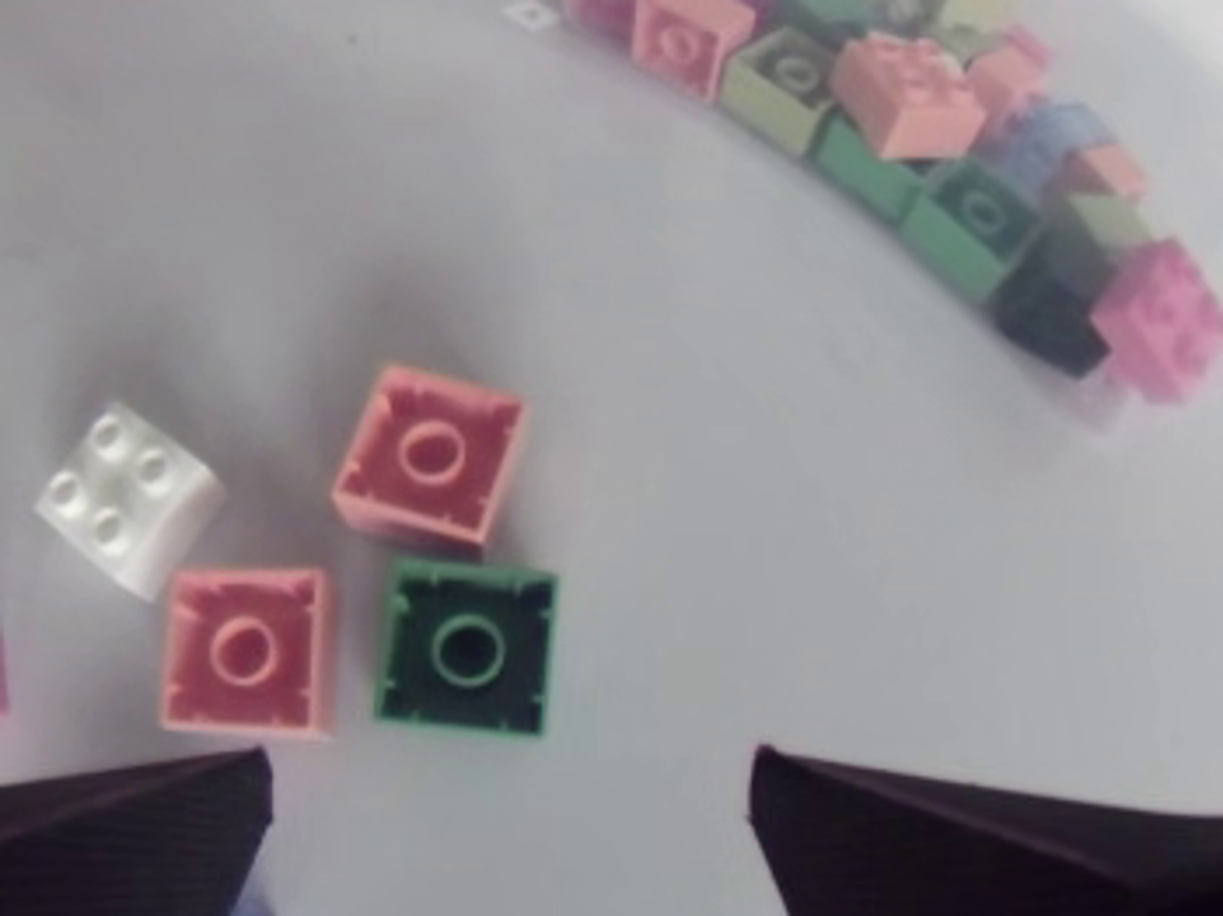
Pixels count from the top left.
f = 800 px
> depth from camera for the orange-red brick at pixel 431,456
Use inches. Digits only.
6.3
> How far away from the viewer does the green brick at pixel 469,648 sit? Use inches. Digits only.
5.8
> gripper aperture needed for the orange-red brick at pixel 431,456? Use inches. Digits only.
1.3
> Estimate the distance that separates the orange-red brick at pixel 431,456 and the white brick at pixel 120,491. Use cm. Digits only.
6.9
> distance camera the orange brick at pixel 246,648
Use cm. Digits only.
14.9
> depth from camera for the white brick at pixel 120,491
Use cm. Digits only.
15.6
